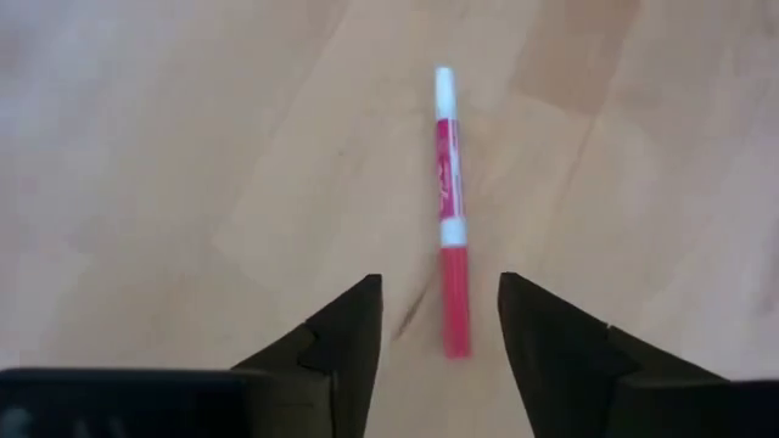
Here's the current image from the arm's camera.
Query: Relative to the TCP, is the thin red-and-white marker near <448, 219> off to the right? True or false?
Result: True
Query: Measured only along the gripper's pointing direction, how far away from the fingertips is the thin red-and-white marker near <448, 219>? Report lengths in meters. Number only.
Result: 0.077
